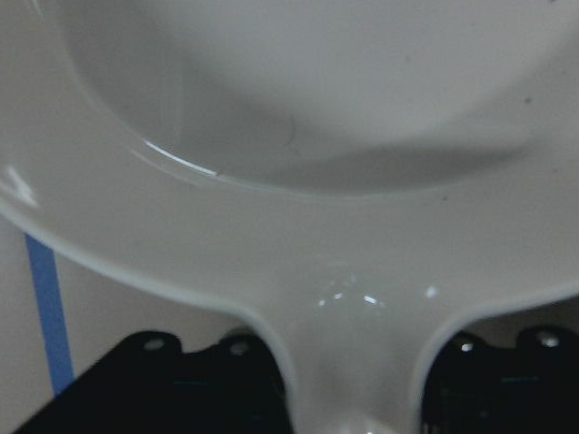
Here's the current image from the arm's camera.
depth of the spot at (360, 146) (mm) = 161
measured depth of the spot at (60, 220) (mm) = 149
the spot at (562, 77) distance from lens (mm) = 151
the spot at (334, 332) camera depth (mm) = 125
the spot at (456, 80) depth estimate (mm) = 154
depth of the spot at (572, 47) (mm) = 149
